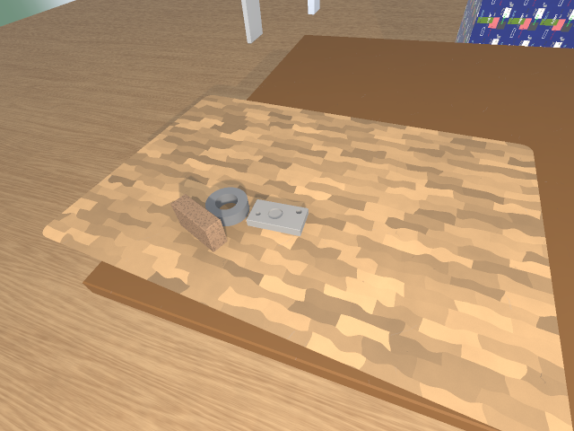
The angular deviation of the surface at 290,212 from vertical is 90°.
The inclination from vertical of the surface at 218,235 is 0°.
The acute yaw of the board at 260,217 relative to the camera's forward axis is 69°.
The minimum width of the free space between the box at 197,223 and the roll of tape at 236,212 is 9 millimetres.
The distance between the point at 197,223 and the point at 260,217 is 85 millimetres.
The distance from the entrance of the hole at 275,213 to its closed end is 3 millimetres.
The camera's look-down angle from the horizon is 47°.
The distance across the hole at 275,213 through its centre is 21 millimetres.
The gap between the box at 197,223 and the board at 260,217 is 36 millimetres.
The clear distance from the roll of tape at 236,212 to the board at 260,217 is 7 millimetres.
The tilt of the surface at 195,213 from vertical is 90°.
